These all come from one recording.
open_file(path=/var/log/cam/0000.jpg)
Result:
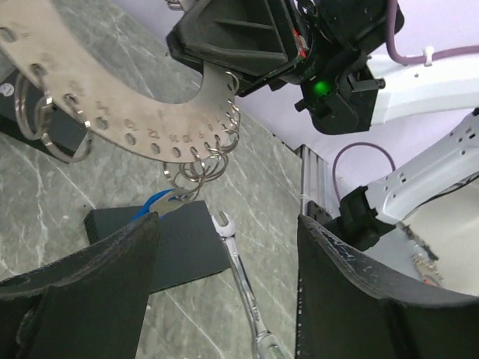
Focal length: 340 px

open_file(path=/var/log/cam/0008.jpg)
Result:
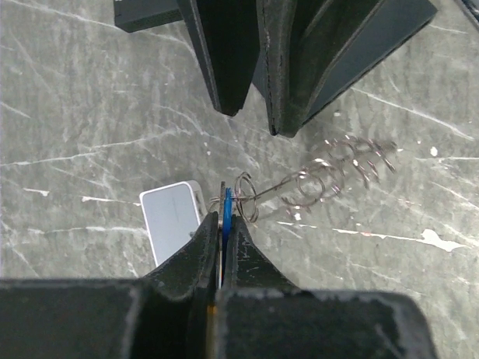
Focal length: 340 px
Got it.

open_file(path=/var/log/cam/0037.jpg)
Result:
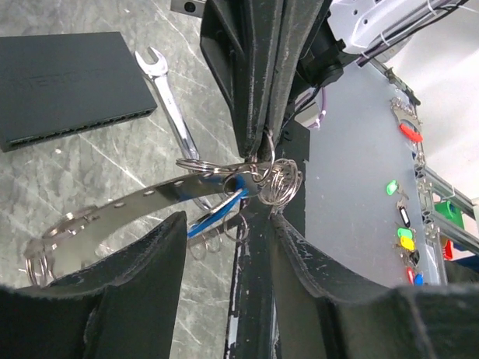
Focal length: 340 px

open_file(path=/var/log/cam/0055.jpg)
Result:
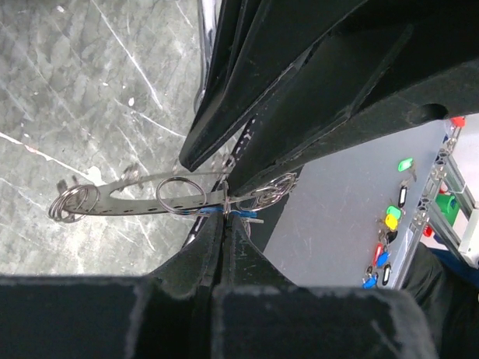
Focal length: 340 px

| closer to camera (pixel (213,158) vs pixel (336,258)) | Pixel (213,158) |
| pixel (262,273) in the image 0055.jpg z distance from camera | 0.082 m |
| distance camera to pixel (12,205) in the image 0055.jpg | 0.286 m |
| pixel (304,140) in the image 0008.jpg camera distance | 0.346 m |
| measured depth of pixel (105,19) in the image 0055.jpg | 0.307 m |
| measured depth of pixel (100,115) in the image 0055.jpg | 0.318 m |
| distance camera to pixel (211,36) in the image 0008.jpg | 0.121 m |
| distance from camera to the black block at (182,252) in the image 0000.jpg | 0.400 m |
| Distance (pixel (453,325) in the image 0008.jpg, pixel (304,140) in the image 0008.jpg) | 0.225 m |
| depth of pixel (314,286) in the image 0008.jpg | 0.352 m |
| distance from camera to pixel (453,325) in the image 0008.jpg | 0.310 m |
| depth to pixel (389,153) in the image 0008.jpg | 0.319 m |
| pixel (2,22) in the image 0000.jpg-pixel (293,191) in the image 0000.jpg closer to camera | Pixel (2,22) in the image 0000.jpg |
